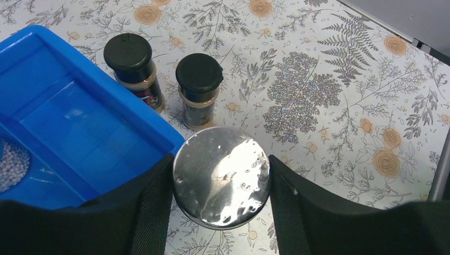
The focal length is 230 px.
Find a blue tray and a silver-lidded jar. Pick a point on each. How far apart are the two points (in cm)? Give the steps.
Blue tray: at (96, 137), depth ≈ 27.0 cm
Silver-lidded jar: at (222, 178), depth ≈ 11.9 cm
Offset in the image plane ≈ 15.4 cm
Depth offset = 27.0 − 11.9 = 15.1 cm
Straight-line distance = √(offset in the image plane² + depth offset²) = √(15.4² + 15.1²) = 21.6 cm
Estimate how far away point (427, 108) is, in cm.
34.7
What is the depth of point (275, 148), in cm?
29.6
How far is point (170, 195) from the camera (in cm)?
11.9
